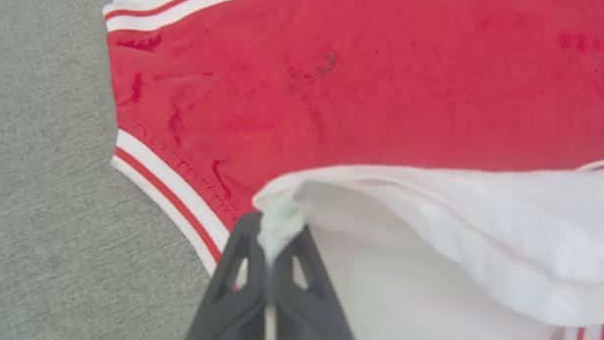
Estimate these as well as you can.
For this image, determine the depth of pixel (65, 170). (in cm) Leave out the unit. 21.0
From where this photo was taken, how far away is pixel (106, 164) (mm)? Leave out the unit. 211
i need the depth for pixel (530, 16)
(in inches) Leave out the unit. 9.9
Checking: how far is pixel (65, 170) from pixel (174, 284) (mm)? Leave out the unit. 75
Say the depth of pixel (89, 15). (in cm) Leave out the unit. 26.4
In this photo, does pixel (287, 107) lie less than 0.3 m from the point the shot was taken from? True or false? true
